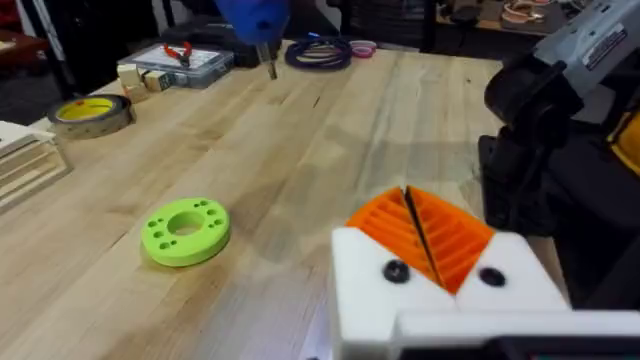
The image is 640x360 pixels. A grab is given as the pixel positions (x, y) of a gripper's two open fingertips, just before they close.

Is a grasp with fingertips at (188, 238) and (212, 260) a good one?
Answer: Yes

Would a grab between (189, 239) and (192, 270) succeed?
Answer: Yes

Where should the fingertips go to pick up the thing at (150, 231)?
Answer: [[171, 282], [191, 230]]

